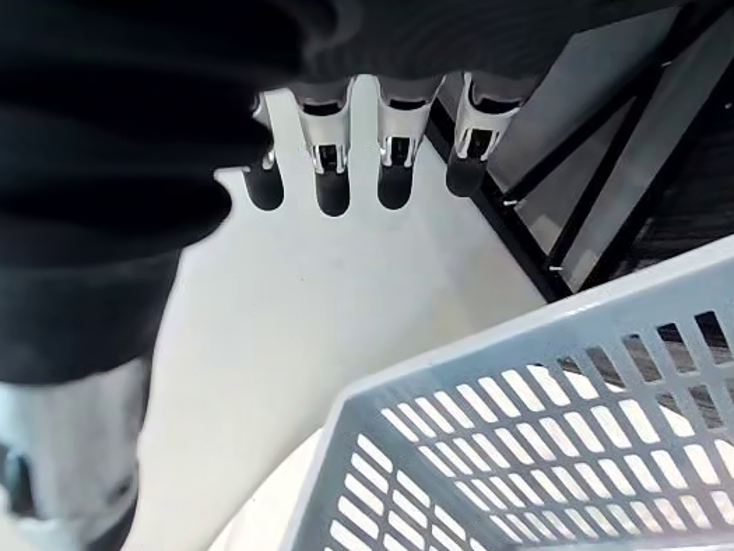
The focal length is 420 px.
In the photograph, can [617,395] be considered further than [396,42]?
Yes

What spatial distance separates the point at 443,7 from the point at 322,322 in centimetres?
58.7

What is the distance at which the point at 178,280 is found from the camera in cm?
53.7

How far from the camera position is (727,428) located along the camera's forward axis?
216mm

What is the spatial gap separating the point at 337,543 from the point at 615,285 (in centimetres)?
19.6

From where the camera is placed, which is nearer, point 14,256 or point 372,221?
point 14,256

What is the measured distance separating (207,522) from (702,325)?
608 mm

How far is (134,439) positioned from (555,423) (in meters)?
0.240

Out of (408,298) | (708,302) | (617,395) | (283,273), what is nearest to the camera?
(708,302)

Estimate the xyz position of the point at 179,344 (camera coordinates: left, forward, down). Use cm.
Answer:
(24.7, 54.0, 9.1)

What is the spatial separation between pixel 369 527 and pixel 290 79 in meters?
0.277

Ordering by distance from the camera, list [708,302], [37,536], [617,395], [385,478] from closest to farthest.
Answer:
[37,536], [708,302], [617,395], [385,478]

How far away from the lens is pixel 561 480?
27.8cm

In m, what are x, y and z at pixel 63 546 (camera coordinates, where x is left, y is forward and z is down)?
(0.054, 0.071, 0.048)

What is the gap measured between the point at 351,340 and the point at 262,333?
0.472 feet

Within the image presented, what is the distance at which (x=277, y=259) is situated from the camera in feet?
1.970

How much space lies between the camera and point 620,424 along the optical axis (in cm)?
23.7

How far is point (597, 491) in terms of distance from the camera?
0.273 meters

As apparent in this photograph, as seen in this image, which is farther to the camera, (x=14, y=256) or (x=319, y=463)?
(x=319, y=463)

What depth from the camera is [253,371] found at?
1.928 feet

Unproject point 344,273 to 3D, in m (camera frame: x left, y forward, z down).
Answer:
(0.035, 0.653, -0.003)

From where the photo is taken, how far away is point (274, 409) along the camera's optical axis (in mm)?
604

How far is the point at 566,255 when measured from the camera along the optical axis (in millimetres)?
899
